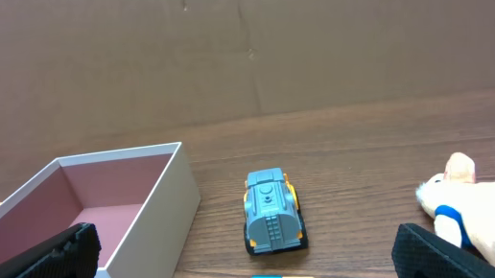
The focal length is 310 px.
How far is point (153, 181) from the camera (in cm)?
42.8
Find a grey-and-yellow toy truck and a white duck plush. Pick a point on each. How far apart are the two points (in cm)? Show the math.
Grey-and-yellow toy truck: pixel (275, 230), depth ~ 28.8 cm
White duck plush: pixel (490, 215), depth ~ 24.1 cm
Offset in the image plane ~ 16.6 cm
Depth offset = 28.8 - 24.1 = 4.7 cm
Straight-line distance = sqrt(offset in the image plane**2 + depth offset**2) = sqrt(16.6**2 + 4.7**2) = 17.3 cm
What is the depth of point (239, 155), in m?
0.52
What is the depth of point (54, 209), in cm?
41.5
